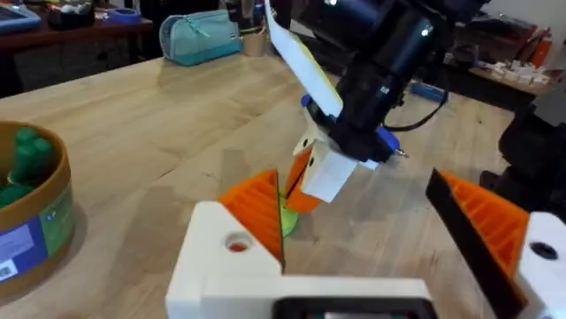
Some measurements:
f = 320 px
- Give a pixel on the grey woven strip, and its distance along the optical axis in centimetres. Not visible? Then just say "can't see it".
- can't see it
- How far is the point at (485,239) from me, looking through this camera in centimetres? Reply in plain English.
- Depth: 11.9 cm.
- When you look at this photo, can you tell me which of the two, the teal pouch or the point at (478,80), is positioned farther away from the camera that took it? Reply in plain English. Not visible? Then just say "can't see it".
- It's the point at (478,80).
